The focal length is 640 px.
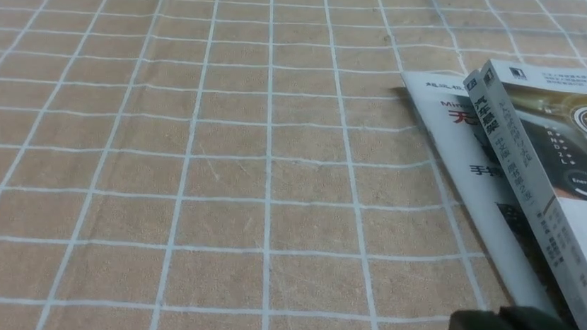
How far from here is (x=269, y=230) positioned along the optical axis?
0.378m

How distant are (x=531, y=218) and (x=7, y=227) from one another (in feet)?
0.992

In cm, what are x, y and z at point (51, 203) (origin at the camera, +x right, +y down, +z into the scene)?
(-15.0, 2.4, 38.9)

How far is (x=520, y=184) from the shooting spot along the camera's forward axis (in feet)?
1.273

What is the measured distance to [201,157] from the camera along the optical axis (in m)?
0.437

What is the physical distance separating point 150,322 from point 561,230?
0.216 metres

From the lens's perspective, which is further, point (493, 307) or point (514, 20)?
point (514, 20)

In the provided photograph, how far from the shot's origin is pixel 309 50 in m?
0.576

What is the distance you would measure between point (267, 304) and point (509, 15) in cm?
44.7

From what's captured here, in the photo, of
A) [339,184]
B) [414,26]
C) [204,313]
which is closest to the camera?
[204,313]

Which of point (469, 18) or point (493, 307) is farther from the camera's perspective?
point (469, 18)

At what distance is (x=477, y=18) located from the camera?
2.102 feet

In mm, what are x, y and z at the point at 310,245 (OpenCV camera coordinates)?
(10, 47, 368)

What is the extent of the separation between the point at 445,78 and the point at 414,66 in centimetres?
4.0

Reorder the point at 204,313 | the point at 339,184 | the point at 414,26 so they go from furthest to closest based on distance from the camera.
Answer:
the point at 414,26
the point at 339,184
the point at 204,313

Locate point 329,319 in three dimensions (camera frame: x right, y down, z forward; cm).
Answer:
(1.8, 7.9, 32.2)

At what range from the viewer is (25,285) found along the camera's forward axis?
0.333 meters

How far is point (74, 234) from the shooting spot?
368mm

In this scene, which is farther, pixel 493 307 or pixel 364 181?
pixel 364 181

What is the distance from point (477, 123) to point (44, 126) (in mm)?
315

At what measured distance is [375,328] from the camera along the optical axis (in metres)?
0.318

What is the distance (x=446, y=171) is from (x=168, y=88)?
8.99 inches

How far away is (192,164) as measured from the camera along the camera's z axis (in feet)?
1.413
